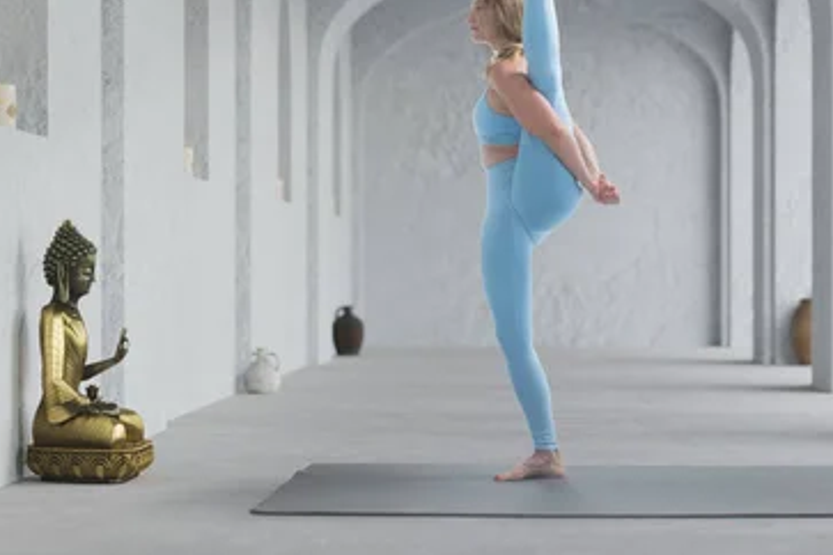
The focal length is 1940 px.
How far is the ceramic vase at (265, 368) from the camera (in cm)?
1218.0
